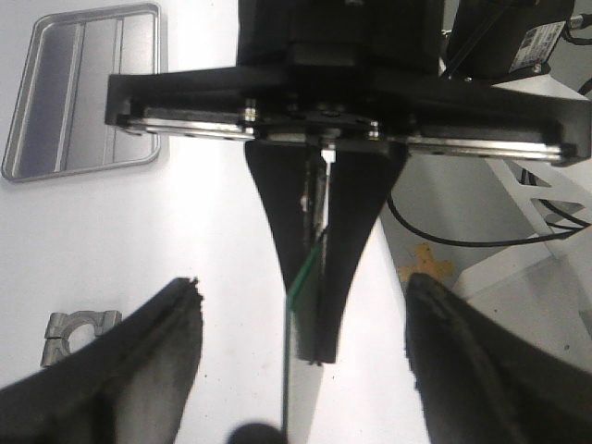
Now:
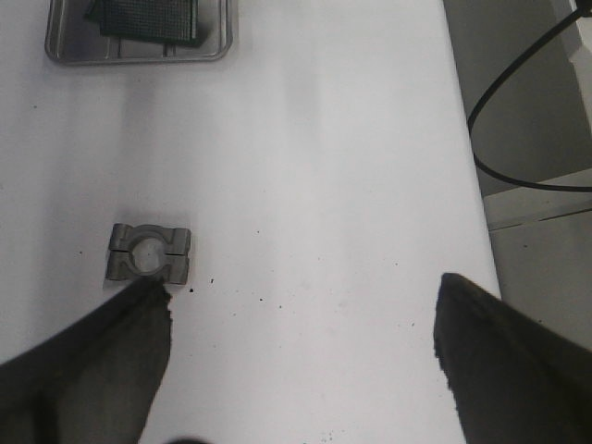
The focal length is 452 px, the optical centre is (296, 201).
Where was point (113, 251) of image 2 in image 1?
[48, 338]
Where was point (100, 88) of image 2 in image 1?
[47, 197]
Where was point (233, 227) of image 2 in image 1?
hidden
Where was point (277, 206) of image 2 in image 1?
[201, 280]
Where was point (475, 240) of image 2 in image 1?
[385, 290]
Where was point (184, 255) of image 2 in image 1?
hidden
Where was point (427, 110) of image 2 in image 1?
hidden
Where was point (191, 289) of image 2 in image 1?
hidden
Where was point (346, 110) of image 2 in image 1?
hidden
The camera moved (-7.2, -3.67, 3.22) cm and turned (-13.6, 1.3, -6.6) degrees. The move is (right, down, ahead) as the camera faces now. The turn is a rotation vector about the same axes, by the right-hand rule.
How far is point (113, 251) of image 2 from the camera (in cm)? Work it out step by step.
Match in image 1: (48, 338)
Lens distortion: small
Without the rotation = (48, 338) rotated by (13.6, -1.3, 6.6) degrees = (36, 199)
Parallax in x = 36 - 113 = -77 px
Pixels from centre = 36 - 296 = -260 px
Depth = (focal length * move right - pixels from centre * move ahead) / parallax = (452 * (-7.2) - (-260) * 3.22) / (-77) = (-3254.4 - (-837.2)) / (-77) = -2417.2 / (-77) = 31.4 cm
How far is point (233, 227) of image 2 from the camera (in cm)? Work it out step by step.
Match in image 1: hidden, so can't triangulate
Depth by eye ≈ 33.0 cm
